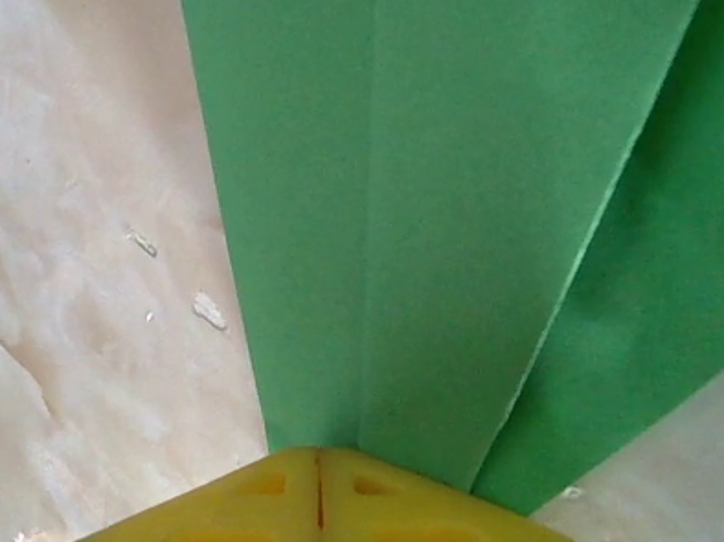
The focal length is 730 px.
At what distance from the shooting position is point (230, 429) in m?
0.11

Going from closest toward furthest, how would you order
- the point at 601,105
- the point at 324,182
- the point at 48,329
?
the point at 601,105, the point at 324,182, the point at 48,329

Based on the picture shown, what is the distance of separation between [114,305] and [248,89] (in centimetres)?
5.0

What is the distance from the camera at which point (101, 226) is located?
0.385 feet

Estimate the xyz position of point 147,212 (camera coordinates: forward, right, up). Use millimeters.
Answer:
(109, -33, 9)

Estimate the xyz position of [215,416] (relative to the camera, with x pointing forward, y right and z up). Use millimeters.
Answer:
(110, -22, -22)

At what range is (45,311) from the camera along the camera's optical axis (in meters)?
0.14

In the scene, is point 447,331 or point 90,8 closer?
point 447,331

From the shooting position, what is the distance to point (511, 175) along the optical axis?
0.07 meters

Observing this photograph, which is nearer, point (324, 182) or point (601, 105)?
point (601, 105)

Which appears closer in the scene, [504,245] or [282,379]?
[504,245]

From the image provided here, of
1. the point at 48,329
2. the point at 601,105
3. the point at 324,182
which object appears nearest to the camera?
the point at 601,105

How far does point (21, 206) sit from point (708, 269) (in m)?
0.12

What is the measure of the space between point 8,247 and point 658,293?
4.79 inches

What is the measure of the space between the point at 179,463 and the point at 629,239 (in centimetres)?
8.3

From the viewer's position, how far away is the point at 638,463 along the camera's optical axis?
0.07 m

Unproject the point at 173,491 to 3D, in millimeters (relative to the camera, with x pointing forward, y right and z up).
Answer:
(122, -32, -37)

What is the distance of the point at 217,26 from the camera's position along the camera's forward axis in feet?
0.30

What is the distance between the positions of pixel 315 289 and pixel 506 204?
29 mm

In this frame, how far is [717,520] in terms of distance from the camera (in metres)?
0.07

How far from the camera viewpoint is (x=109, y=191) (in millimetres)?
114

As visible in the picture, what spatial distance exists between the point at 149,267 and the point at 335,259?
38mm

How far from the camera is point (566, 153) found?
0.219ft
